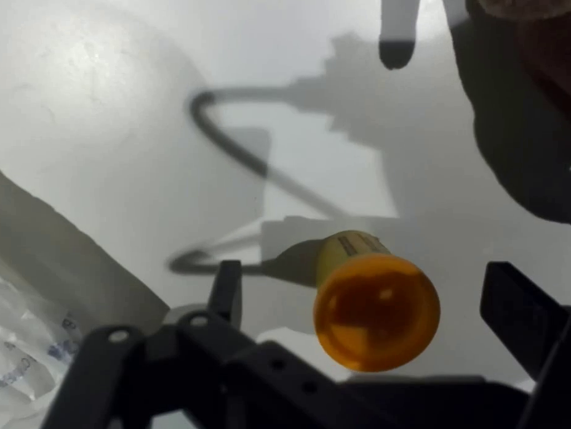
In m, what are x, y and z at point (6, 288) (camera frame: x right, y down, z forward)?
(-0.106, 0.028, 0.170)

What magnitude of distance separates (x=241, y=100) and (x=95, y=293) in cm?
12.3

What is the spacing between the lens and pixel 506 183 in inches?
8.88

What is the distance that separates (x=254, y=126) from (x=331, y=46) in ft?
0.161

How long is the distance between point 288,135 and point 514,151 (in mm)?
110

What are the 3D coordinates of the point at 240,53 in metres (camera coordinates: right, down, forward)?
(-0.020, -0.071, 0.199)

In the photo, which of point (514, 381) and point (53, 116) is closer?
point (53, 116)

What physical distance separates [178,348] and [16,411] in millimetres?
159

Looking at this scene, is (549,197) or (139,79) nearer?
(139,79)

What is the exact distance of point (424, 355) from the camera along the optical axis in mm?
254

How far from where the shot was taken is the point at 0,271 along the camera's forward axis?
0.173 m

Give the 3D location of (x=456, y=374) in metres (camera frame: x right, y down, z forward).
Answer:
(0.097, 0.091, 0.259)

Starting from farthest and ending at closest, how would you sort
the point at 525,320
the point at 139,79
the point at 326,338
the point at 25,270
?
the point at 25,270 → the point at 139,79 → the point at 326,338 → the point at 525,320

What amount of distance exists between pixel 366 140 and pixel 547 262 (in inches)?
4.68

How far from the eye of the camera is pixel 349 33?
0.199m

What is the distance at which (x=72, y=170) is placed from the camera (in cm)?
21.1

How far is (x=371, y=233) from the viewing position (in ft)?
0.754

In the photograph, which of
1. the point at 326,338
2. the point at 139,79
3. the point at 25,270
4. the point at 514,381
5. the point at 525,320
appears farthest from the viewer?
the point at 514,381

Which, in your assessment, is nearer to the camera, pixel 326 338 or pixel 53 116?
pixel 326 338

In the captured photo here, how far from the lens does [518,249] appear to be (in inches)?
9.34

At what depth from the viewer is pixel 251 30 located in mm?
196

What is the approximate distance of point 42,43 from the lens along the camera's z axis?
193 mm

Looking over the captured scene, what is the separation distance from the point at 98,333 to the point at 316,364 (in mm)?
167
